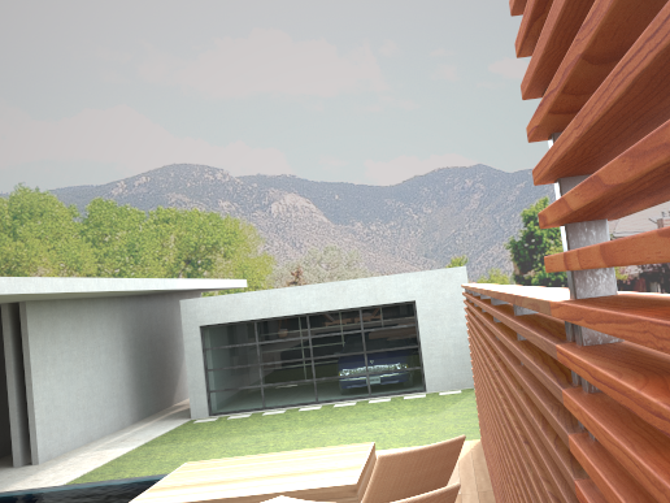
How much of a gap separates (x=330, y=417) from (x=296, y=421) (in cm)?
70

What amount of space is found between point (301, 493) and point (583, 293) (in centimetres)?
784

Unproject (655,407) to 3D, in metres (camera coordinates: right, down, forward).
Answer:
(0.33, 0.16, 1.20)

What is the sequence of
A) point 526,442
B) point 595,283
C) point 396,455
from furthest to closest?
point 396,455 → point 526,442 → point 595,283

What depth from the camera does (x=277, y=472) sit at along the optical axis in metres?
10.8

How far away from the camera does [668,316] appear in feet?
3.79

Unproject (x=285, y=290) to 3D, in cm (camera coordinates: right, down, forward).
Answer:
(-117, 90, 2718)

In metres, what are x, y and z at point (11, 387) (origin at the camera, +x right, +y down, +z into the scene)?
(-5.97, 2.49, 21.58)

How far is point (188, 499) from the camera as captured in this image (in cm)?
988

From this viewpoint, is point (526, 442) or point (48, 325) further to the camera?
point (48, 325)

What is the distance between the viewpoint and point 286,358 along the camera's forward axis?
1074 inches

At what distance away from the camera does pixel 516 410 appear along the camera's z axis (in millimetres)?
4204

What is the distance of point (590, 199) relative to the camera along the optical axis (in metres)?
1.47

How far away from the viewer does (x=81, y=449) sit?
76.8 ft

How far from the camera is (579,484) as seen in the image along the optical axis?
7.17ft

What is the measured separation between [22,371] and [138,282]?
305cm

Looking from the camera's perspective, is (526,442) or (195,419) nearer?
(526,442)

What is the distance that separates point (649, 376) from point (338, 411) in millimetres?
23817

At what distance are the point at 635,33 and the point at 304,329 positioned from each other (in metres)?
26.1

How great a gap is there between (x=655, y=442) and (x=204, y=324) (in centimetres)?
2614

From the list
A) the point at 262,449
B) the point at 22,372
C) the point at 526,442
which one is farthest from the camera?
the point at 22,372

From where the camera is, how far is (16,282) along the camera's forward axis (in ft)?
56.1

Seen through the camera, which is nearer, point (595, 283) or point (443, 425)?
point (595, 283)
